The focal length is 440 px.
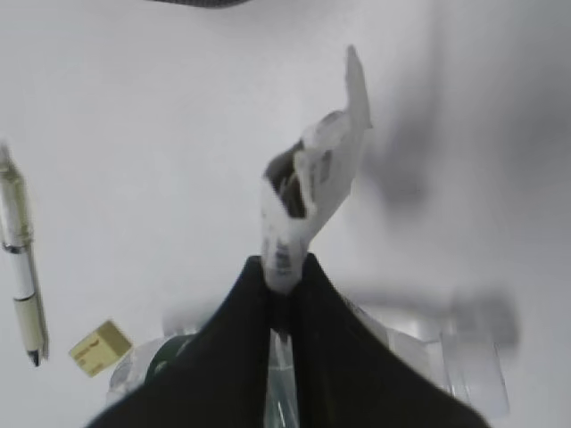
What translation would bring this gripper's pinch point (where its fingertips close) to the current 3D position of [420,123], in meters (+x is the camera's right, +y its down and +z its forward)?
(0.053, -0.054, 0.050)

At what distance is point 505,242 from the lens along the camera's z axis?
17.9 centimetres

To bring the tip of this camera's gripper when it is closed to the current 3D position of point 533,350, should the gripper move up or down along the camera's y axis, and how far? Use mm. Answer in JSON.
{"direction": "down", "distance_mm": 42}

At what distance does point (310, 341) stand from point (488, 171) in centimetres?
12.3

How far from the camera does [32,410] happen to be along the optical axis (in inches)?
12.47

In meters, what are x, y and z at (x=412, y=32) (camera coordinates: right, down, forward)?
(0.046, -0.060, 0.160)

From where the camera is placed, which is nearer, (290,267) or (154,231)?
(290,267)

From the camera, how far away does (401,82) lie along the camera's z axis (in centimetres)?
16.8

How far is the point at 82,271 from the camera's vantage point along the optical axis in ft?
0.828

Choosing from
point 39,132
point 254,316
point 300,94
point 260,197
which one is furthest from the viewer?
point 39,132

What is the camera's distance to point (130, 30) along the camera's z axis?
0.191 metres

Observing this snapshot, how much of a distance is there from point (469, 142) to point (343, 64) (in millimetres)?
57

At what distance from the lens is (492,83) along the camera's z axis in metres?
0.159

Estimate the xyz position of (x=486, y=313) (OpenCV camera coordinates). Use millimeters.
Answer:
(87, 51, 192)

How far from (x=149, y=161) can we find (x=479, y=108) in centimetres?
14.8

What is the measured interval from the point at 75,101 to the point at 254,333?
6.98 inches

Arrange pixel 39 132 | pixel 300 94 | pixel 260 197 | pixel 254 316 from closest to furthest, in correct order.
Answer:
pixel 254 316 → pixel 300 94 → pixel 260 197 → pixel 39 132

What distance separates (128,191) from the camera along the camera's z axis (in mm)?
223

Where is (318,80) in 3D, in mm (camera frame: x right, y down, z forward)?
(12, -47, 176)

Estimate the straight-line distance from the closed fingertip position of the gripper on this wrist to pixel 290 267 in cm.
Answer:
2.3

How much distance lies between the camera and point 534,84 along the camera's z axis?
0.156 m

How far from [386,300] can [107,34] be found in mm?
174

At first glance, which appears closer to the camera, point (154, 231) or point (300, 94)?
point (300, 94)

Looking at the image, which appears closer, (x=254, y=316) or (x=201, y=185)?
(x=254, y=316)

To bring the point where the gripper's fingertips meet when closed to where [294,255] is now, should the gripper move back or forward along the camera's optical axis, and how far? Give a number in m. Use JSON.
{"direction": "back", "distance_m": 0.022}

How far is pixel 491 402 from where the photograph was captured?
0.207 meters

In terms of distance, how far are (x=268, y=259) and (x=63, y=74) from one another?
0.536 feet
